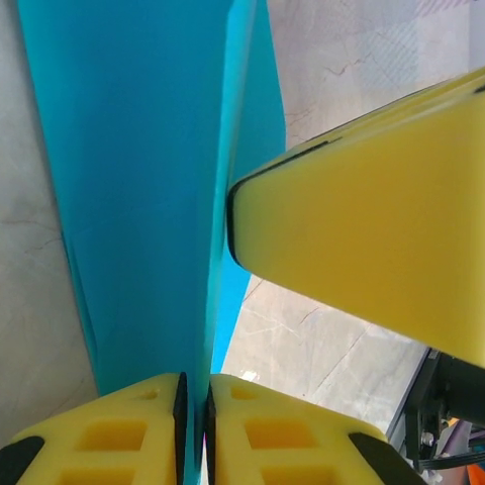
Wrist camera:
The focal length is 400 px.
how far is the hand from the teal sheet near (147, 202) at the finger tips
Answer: 4.6 cm.
